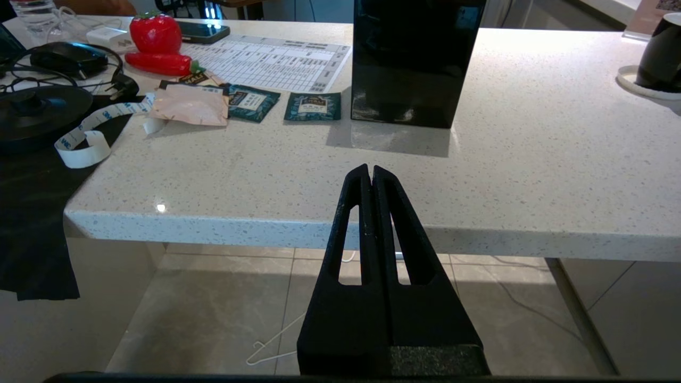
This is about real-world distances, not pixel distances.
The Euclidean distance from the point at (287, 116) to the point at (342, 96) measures 0.103 meters.
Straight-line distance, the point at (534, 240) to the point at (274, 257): 1.218 meters.
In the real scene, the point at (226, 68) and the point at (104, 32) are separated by 0.275 meters, point to point.
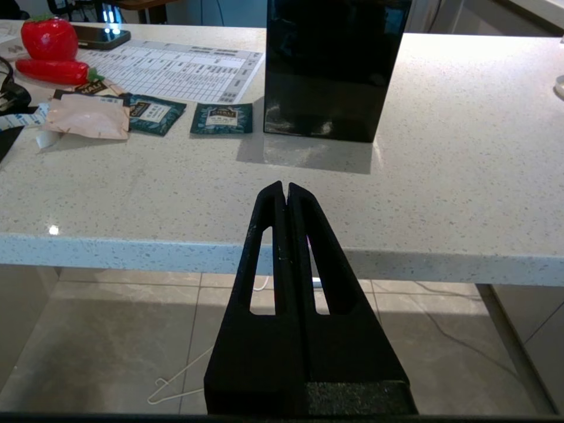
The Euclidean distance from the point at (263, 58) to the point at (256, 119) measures 0.219 meters.
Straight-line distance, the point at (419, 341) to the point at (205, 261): 1.157 meters.
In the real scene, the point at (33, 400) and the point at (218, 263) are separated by 1.146 meters, point to point.
